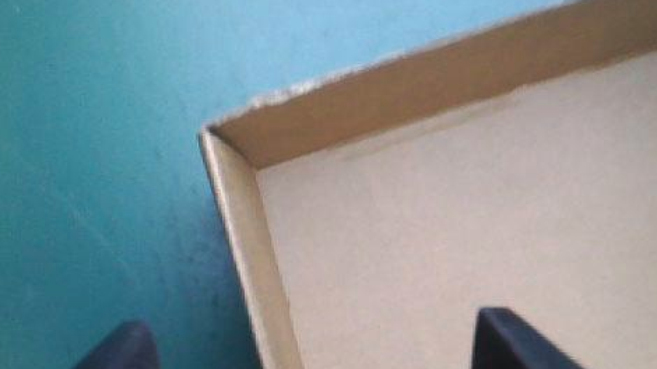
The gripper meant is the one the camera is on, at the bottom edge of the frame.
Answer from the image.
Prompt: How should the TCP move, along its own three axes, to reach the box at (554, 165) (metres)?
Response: 0.118 right, 0.037 down and 0.210 forward

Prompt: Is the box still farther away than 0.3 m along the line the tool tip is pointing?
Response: no

